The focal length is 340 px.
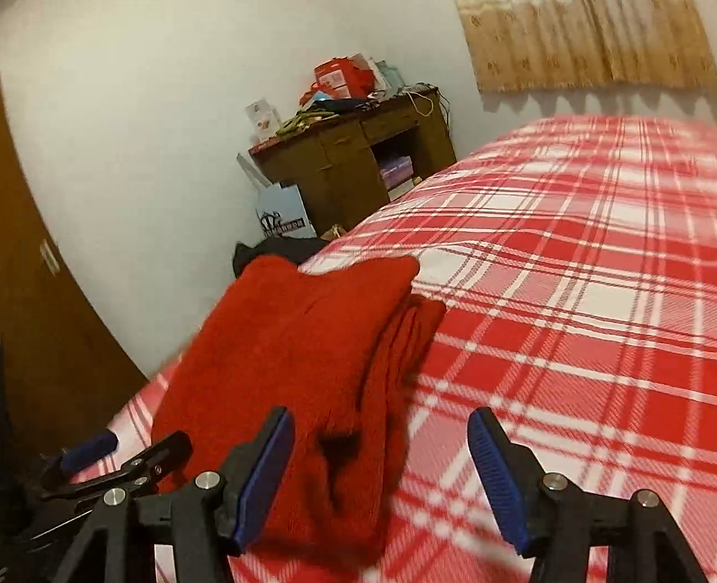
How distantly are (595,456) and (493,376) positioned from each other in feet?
0.246

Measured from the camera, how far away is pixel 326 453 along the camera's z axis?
0.130 meters

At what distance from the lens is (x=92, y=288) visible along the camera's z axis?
1274mm

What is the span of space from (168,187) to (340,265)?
154.5cm

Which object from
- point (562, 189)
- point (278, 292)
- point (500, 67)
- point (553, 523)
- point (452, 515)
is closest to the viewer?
point (553, 523)

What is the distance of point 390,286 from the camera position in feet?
0.663

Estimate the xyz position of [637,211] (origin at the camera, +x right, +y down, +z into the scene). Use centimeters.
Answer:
(28.6, -9.3, 26.2)

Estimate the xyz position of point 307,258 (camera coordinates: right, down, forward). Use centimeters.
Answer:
(-21.8, -14.4, 146.6)

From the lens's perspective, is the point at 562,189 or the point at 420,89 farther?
the point at 420,89

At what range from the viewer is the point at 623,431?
115mm

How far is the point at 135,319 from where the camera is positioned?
56.91 inches

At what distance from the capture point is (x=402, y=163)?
6.080 ft

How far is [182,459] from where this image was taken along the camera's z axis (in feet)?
0.458

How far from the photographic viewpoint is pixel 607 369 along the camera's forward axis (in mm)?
148

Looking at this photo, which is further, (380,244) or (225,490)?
(380,244)

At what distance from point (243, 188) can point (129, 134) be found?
0.725 meters

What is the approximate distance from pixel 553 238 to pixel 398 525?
26.2 cm

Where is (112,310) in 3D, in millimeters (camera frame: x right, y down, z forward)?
(-1202, 60, 1357)

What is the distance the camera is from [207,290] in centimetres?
170.0

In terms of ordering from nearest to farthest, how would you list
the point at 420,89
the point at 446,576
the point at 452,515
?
the point at 446,576 → the point at 452,515 → the point at 420,89

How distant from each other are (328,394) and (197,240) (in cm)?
172.7

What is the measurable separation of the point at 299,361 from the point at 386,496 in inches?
3.23

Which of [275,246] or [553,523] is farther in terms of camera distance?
[275,246]
